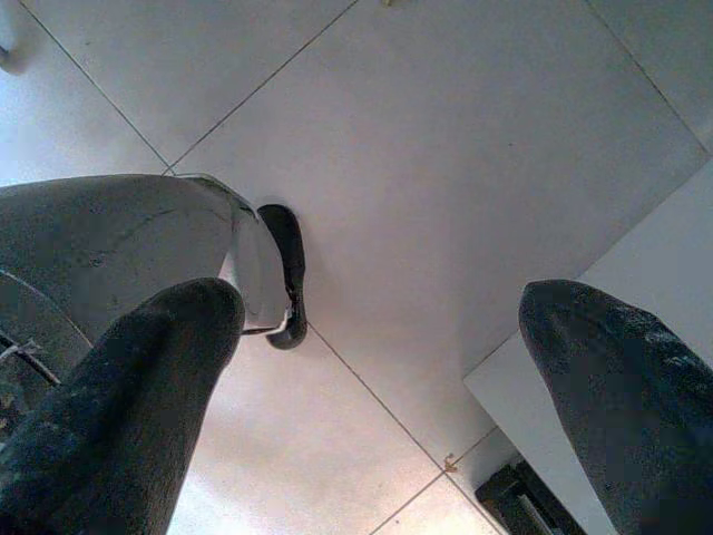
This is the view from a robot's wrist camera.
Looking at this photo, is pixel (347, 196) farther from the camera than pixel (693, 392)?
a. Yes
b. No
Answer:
a. Yes
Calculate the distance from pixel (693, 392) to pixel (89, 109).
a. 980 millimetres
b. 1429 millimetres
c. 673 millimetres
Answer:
c. 673 millimetres
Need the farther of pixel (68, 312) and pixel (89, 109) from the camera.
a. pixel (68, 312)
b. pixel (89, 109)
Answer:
b. pixel (89, 109)
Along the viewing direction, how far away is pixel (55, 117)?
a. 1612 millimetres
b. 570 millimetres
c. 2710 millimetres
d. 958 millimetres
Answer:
b. 570 millimetres
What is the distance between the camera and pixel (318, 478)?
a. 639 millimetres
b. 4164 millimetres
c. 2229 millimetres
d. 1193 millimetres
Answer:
a. 639 millimetres
